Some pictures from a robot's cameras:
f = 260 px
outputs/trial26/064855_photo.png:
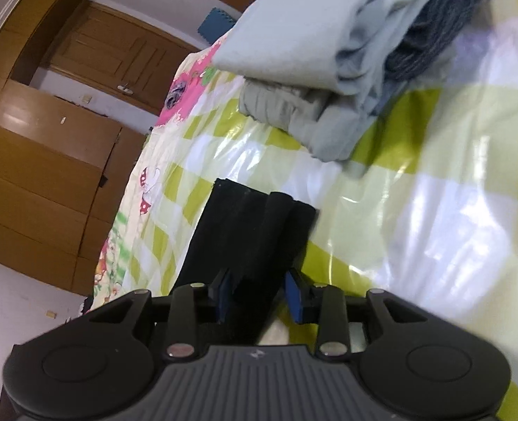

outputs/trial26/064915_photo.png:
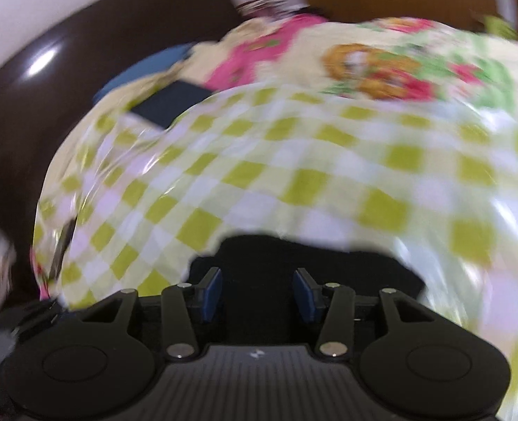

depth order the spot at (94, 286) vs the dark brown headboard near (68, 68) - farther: The dark brown headboard near (68, 68).
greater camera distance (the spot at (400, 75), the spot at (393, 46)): The spot at (393, 46).
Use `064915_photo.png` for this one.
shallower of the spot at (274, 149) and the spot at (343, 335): The spot at (343, 335).
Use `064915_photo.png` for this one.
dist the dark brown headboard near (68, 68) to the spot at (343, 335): 1080 mm.
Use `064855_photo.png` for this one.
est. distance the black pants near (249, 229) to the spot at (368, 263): 86 mm.
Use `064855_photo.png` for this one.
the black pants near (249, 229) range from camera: 176 mm.
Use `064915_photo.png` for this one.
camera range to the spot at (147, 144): 580 mm.
